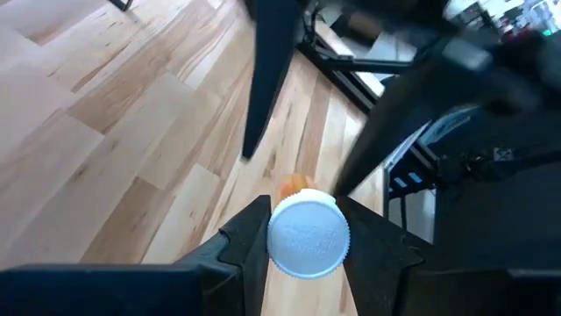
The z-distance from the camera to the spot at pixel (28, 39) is 262 millimetres.
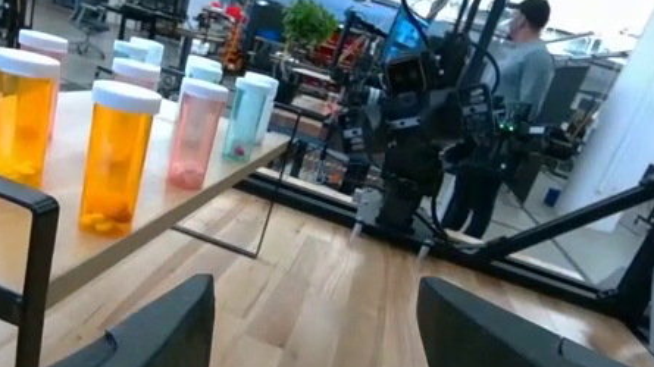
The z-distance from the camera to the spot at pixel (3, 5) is 4119 millimetres.
